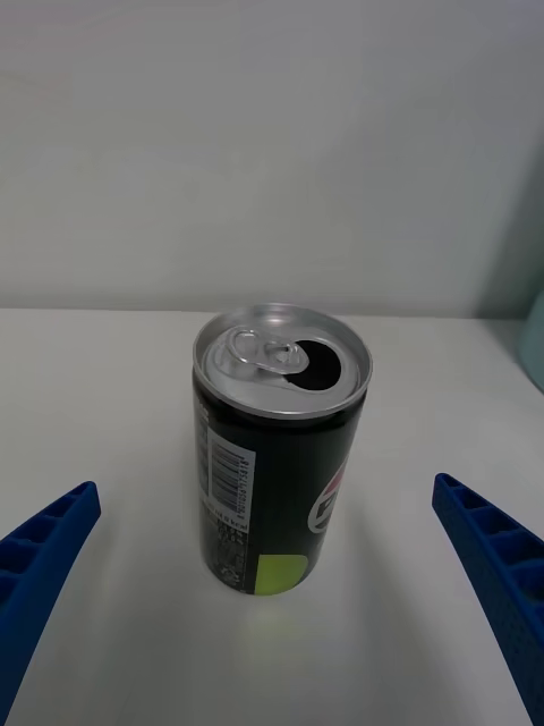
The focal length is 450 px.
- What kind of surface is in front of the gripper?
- A plain white tabletop
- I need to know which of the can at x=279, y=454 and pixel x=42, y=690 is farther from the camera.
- I'd go with pixel x=42, y=690.
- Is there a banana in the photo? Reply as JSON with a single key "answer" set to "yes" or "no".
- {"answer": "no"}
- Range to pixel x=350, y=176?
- 28.9 centimeters.
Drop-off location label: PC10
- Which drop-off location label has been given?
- The drop-off location label is PC10.
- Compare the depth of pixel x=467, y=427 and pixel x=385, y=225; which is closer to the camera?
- Pixel x=467, y=427 is closest.
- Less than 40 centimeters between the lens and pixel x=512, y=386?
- yes
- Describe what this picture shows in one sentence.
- An opened dark drink can with a silver top stands on a white surface between two blue gripper fingers, with a pale wall behind it.
